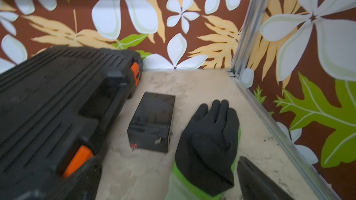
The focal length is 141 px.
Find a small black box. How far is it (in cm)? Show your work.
Pixel: (151, 125)
Opposite edges: (131, 119), (170, 124)
Size in the image = √((170 - 131)² + (124 - 119)²) = 39 px
True size ≈ 6.8 cm
Depth = focal length · true size / size in the image = 141 · 6.8 / 39 = 24.6 cm
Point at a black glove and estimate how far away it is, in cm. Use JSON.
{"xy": [209, 145], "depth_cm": 23.8}
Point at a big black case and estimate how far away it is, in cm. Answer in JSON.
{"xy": [42, 112], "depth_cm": 21.7}
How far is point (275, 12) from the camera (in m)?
0.365
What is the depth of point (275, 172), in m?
0.230
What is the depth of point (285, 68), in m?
0.342
